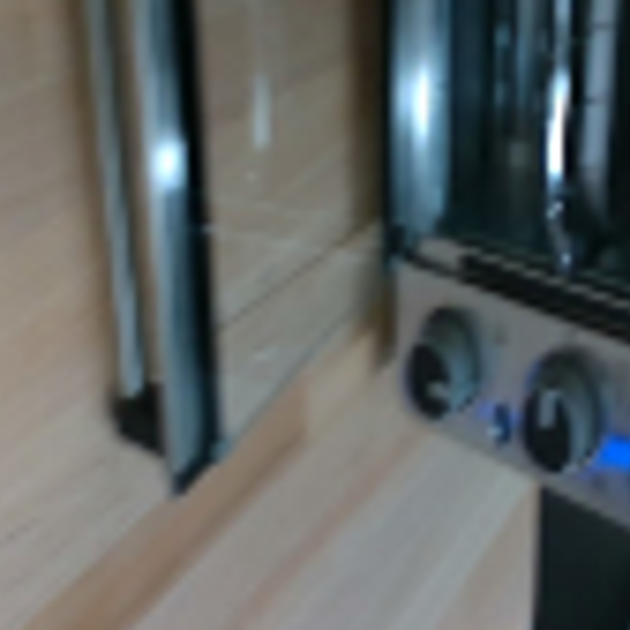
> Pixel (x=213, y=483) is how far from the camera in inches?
17.0 inches
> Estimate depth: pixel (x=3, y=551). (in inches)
13.5 inches
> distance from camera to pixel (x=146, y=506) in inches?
15.7 inches
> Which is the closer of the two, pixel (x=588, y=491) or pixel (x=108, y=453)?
pixel (x=108, y=453)
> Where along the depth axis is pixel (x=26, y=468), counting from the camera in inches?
13.6 inches
